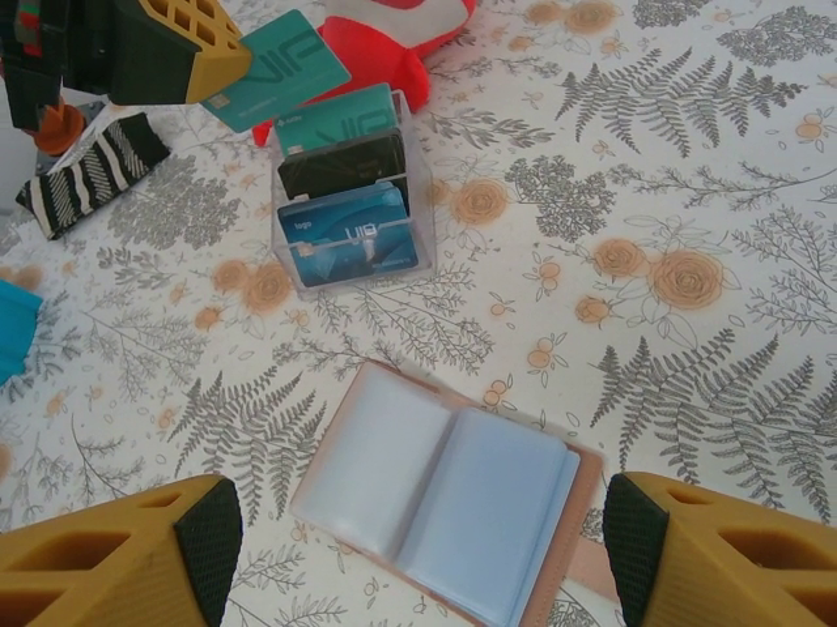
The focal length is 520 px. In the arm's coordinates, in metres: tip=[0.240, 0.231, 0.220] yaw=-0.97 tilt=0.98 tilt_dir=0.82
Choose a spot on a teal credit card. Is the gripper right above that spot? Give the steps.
Teal credit card: at (294, 68)
Where the gripper would land: (541, 551)
Offset right in the picture ≈ -0.096 m
Offset up in the picture ≈ 0.243 m
Picture right, in the arm's axes = (cos(yaw), sin(yaw)) = (cos(-0.97), sin(-0.97)) = (0.565, -0.825)
Picture up, in the arm's axes = (-sin(yaw), cos(yaw)) = (0.825, 0.565)
Move = offset right × picture right + offset up × picture up = -0.096 × (0.565, -0.825) + 0.243 × (0.825, 0.565) = (0.146, 0.216) m
New position = tip + move = (0.240, 0.231) + (0.146, 0.216) = (0.386, 0.447) m
Length of the move = √(0.146² + 0.216²) = 0.261 m
Lined up (within 0.02 m)? 0.261 ≥ 0.02, so no
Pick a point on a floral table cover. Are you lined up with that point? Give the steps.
Floral table cover: at (629, 297)
Where the gripper would land: (541, 551)
Offset right in the picture ≈ 0.066 m
Offset up in the picture ≈ 0.139 m
Picture right, in the arm's axes = (cos(yaw), sin(yaw)) = (cos(-0.97), sin(-0.97)) = (0.565, -0.825)
Picture up, in the arm's axes = (-sin(yaw), cos(yaw)) = (0.825, 0.565)
Move = offset right × picture right + offset up × picture up = 0.066 × (0.565, -0.825) + 0.139 × (0.825, 0.565) = (0.152, 0.024) m
New position = tip + move = (0.240, 0.231) + (0.152, 0.024) = (0.392, 0.255) m
Length of the move = √(0.152² + 0.024²) = 0.154 m
Lined up (within 0.02 m)? 0.154 ≥ 0.02, so no
